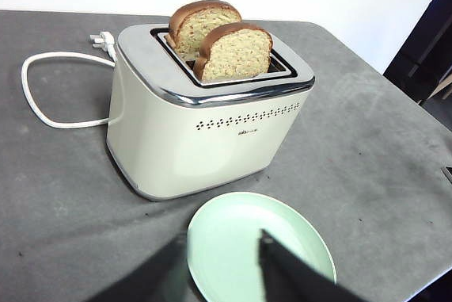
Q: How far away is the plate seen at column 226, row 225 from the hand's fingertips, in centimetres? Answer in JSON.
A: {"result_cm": 36.3}
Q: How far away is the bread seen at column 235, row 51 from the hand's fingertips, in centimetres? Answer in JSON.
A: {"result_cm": 32.8}
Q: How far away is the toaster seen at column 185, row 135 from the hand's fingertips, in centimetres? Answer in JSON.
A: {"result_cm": 27.5}
